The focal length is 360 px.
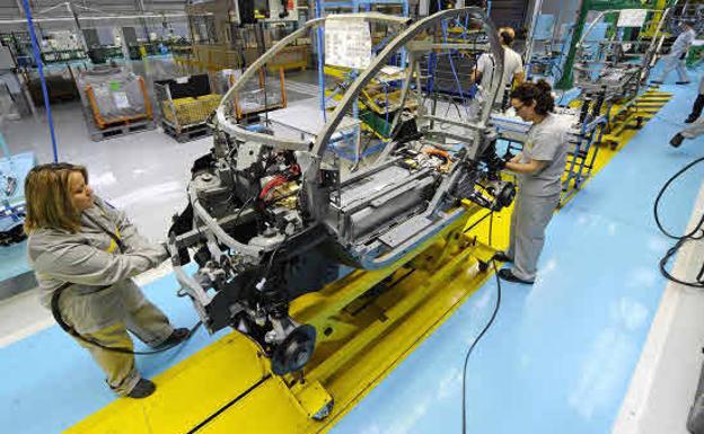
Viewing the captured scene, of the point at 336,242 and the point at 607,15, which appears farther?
the point at 607,15

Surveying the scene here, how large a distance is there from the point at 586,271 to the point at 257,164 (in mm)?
3547

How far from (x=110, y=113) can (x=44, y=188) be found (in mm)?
7161

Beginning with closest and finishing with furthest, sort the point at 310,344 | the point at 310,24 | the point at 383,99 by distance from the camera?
the point at 310,344 → the point at 310,24 → the point at 383,99

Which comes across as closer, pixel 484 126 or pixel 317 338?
pixel 317 338

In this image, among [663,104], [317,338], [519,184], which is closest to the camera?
[317,338]

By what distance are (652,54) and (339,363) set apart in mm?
9854

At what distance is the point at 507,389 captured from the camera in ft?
8.75

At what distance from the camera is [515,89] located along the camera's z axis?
9.93ft

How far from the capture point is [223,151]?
2.68m

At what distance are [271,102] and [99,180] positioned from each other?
4.56 m

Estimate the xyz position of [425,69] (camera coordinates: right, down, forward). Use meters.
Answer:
(2.12, -4.24, 10.39)

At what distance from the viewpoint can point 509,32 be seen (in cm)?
564

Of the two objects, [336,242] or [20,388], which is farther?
[20,388]

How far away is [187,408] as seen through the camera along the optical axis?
8.21 feet

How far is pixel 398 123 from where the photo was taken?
3.50 meters

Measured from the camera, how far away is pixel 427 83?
8.95 meters

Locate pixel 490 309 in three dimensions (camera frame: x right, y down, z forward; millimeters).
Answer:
(1273, 852, 3338)

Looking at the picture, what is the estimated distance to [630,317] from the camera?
3232mm

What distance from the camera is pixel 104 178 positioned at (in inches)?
239

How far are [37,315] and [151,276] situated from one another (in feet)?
3.13

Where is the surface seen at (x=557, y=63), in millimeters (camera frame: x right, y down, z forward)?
(6504, -4847, 11445)

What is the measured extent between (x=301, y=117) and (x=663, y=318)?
5.35 meters
